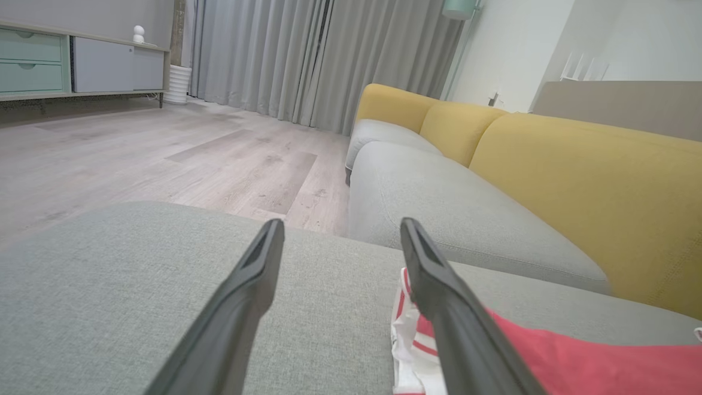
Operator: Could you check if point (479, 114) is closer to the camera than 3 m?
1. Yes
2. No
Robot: 1
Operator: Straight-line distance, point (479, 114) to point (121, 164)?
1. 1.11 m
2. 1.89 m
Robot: 2
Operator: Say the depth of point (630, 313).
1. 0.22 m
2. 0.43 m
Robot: 2
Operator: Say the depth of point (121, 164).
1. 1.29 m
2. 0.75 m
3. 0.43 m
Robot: 1
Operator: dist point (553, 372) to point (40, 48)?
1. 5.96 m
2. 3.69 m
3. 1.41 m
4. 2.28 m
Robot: 4
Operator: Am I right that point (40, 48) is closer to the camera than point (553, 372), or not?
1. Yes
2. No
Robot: 2
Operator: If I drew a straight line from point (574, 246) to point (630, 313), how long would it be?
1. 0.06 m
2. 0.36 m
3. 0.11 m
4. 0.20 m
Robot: 2
